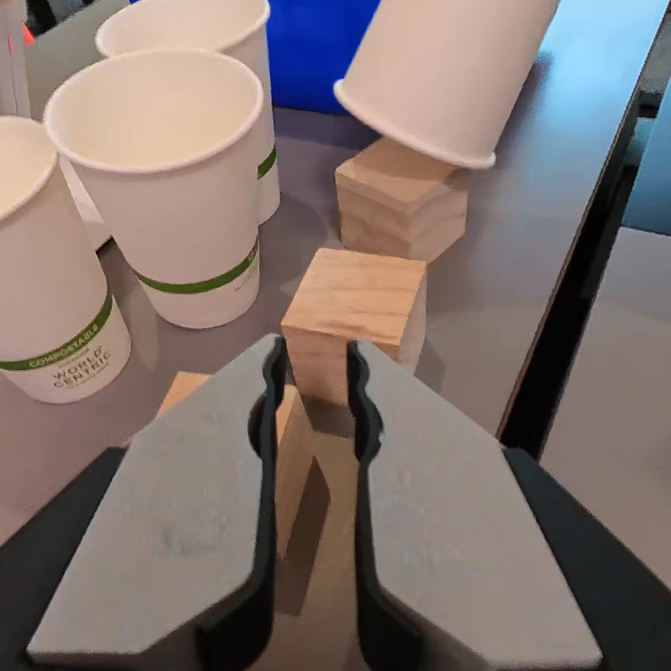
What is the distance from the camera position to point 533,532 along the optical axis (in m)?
0.078

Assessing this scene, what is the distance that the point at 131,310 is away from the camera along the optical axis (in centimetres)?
32.1

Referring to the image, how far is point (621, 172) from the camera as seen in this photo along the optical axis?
15.33 inches

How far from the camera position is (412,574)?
2.77 inches

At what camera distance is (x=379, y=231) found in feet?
1.012

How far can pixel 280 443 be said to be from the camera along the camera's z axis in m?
0.195

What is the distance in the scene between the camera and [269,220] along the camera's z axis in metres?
0.365

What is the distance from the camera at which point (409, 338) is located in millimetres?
243

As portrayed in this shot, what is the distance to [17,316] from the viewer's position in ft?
0.750

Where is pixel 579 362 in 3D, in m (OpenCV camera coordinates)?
(0.115, 0.015, 0.267)
